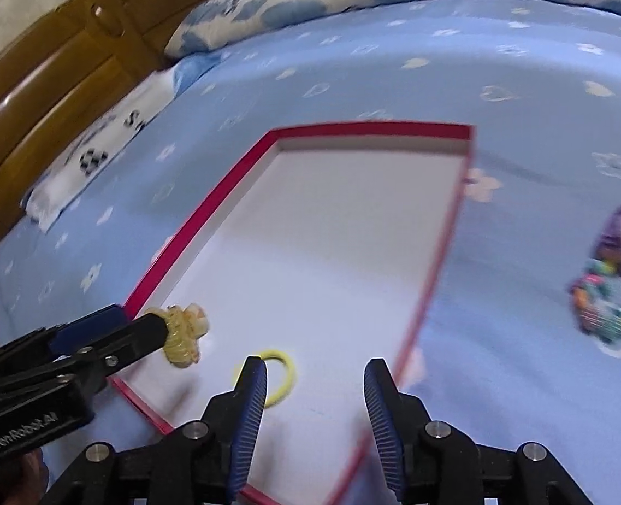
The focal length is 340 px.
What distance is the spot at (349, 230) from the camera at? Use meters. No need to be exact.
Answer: About 0.24 meters from the camera.
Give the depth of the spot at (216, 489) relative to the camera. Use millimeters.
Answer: Estimated at 60 millimeters.
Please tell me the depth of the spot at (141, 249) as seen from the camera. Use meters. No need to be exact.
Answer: 0.34 meters or so.
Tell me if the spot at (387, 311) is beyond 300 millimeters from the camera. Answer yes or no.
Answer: no
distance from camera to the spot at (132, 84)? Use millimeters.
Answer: I'd say 1022 millimeters.
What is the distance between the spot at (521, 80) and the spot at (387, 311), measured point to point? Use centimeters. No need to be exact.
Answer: Best guess: 32 centimeters.
